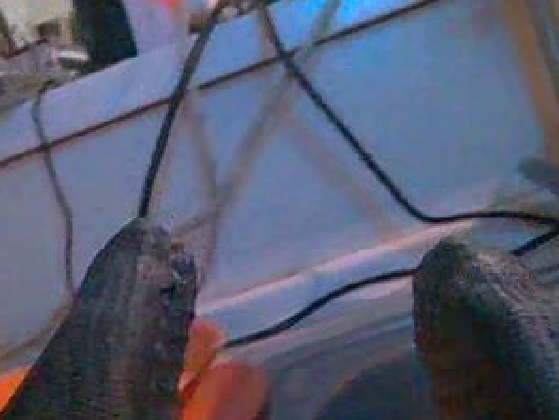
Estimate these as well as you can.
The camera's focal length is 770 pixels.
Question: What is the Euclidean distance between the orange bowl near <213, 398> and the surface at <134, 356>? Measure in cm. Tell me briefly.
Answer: 37.5 cm

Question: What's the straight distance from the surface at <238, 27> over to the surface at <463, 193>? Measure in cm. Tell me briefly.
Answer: I get 20.1 cm.

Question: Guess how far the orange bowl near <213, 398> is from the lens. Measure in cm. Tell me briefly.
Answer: I'd estimate 43.5 cm.

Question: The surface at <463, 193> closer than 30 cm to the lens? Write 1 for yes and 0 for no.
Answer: 0

